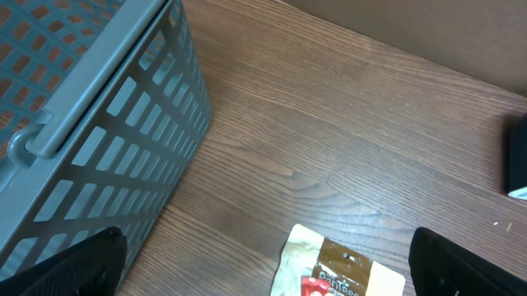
How far does the arm still need to advance before the fingertips are even with the snack bag at pixel (317,259)? A rough figure will do. Reply in plain English. -> About 18 cm, forward only.
Along the line the hand is pointing, how far ahead of the fingertips does the grey slatted basket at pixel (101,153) lie? A rough figure will do. Reply in plain English. -> Estimated 9 cm.
Compute the up-down displacement of the snack bag at pixel (317,259) from the gripper's pointing axis in the gripper's frame. A rough figure will do. Reply in plain English. -> You need 21 cm down.
Test item: indicate whether the grey slatted basket is located left or right of the gripper. Reply in plain English. -> That's left.
How far to the side of the end effector does the snack bag at pixel (317,259) lie? A rough figure will do. Reply in plain English. -> I'd say 7 cm to the right.
